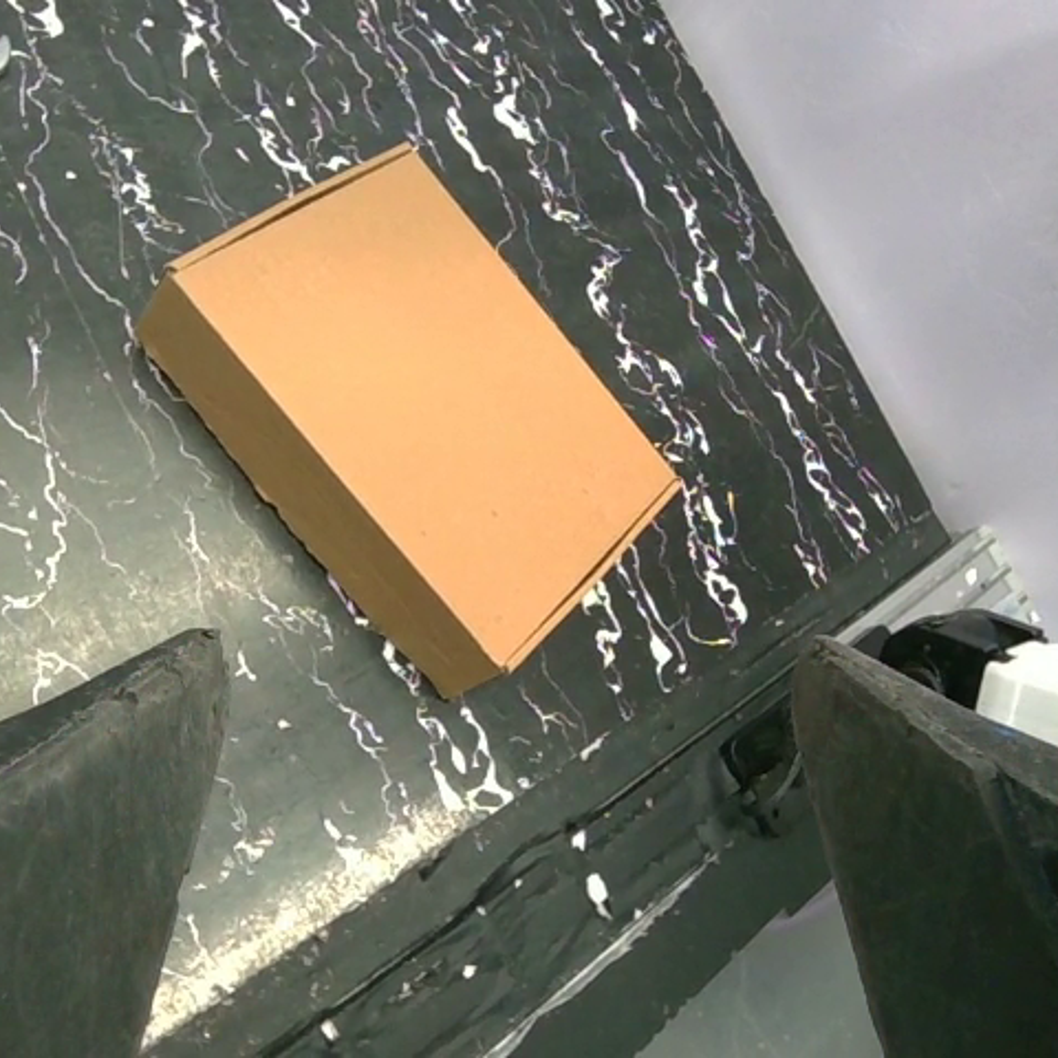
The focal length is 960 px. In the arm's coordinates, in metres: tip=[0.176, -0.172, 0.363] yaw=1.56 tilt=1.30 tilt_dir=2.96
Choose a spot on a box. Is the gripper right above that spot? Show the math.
Box: at (393, 391)
Spot straight below the gripper: (113, 822)
Error right in the image ~ 0.096 m
Error up in the image ~ 0.218 m
Image right, in the arm's axes = (cos(yaw), sin(yaw)) = (cos(1.56), sin(1.56)) = (0.011, 1.000)
Image up, in the arm's axes = (-sin(yaw), cos(yaw)) = (-1.000, 0.011)
Move = error right * image right + error up * image up = 0.096 * (0.011, 1.000) + 0.218 * (-1.000, 0.011) = (-0.217, 0.098) m
Goal = tip + move = (0.176, -0.172) + (-0.217, 0.098) = (-0.041, -0.074) m
Length of the move = sqrt((-0.217)**2 + 0.098**2) = 0.238 m
Lined up (within 0.02 m)? 0.238 >= 0.02, so no
